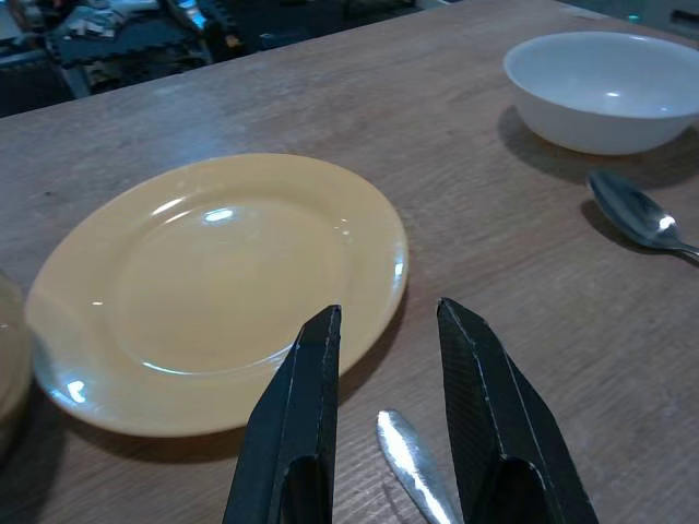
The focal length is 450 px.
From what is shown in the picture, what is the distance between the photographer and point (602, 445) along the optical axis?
0.17 metres

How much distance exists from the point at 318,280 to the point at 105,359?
0.11m

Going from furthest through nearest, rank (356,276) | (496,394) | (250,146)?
(250,146), (356,276), (496,394)

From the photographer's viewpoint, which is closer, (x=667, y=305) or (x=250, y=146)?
(x=667, y=305)

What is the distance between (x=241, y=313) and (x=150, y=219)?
10.2 centimetres

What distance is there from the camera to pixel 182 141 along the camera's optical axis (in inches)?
14.62

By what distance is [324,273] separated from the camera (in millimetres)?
239

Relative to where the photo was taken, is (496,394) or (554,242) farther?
(554,242)

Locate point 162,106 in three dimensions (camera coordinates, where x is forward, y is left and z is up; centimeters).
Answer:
(42.4, 18.5, 14.7)

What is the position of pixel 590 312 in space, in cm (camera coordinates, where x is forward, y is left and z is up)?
(21.6, -11.4, -2.6)

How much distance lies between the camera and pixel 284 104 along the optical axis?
1.333ft

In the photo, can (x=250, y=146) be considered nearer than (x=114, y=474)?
No

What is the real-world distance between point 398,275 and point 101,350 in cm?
14.5

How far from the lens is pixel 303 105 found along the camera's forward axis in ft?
1.32

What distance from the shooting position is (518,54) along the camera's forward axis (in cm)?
34.9

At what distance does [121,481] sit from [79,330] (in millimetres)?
78

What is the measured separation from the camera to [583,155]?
31.5 centimetres

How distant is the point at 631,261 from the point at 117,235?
0.956 feet

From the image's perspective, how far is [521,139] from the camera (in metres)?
0.33

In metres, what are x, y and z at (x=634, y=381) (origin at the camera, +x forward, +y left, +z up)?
(0.189, -0.118, -0.052)

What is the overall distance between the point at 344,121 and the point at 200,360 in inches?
9.54

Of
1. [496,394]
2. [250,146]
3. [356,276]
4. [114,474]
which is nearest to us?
[496,394]

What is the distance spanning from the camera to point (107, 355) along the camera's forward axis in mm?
204
